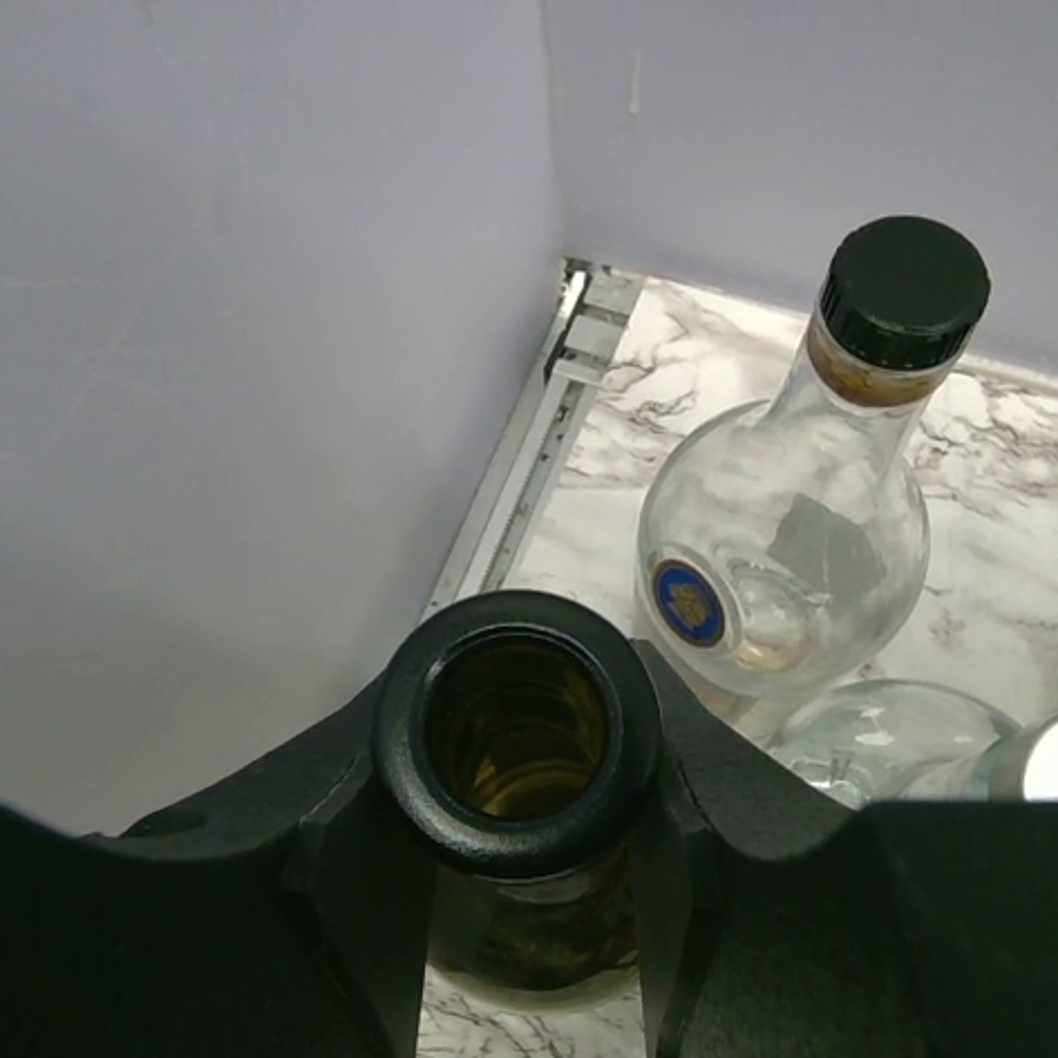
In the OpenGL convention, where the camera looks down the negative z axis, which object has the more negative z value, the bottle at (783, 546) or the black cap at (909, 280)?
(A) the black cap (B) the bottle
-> B
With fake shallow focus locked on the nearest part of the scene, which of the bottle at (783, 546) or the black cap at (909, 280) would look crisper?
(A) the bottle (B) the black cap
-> B
